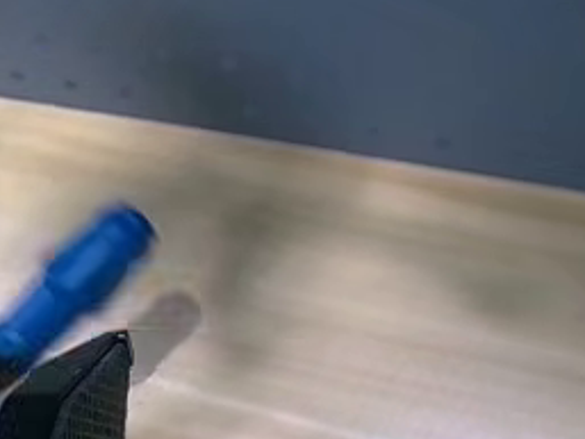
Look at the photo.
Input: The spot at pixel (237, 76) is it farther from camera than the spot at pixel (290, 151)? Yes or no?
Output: No.
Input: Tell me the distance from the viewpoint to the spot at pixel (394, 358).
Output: 30.5 cm.
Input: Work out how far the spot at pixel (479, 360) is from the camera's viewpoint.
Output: 29.9 cm.
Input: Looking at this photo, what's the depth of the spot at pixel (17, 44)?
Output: 32.6 cm.
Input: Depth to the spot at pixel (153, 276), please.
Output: 33.8 cm.
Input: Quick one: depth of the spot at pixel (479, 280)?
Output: 31.3 cm.
